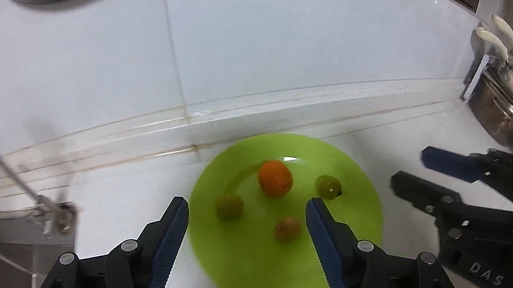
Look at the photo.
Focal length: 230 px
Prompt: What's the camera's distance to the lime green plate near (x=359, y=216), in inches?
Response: approximately 9.2 in

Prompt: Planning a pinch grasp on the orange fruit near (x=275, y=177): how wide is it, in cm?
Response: approximately 3.5 cm

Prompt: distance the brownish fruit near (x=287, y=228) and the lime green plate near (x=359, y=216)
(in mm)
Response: approximately 91 mm

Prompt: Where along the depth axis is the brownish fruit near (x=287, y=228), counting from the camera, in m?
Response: approximately 0.215 m

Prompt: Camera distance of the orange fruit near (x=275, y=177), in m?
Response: approximately 0.239 m

